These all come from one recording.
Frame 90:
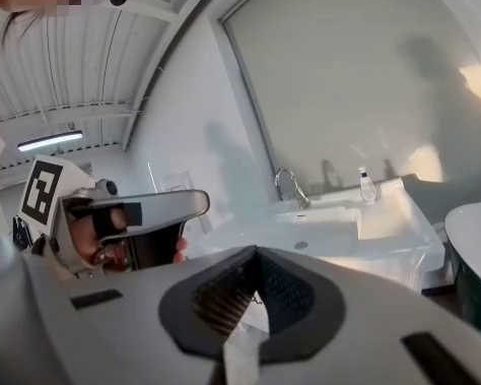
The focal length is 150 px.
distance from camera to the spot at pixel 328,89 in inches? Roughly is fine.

26 inches

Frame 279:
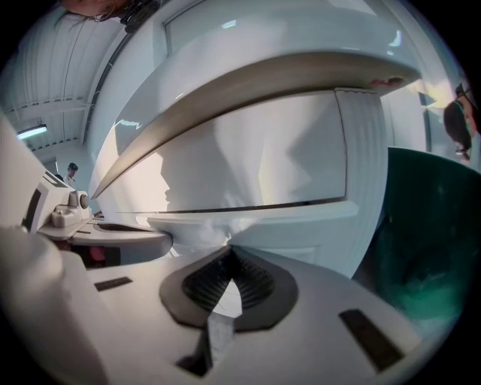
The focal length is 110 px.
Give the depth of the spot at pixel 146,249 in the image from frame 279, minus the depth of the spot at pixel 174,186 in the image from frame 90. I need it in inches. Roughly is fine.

-58 inches

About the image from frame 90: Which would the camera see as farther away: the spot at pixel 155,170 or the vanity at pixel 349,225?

the spot at pixel 155,170

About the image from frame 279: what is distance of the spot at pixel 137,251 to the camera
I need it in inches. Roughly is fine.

3 inches

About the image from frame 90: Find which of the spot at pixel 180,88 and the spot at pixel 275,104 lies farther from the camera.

the spot at pixel 180,88

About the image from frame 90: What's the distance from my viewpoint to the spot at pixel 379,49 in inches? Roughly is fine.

15 inches

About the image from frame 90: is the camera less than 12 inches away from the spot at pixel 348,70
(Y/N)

N

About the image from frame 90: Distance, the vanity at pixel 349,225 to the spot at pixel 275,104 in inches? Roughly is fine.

33 inches

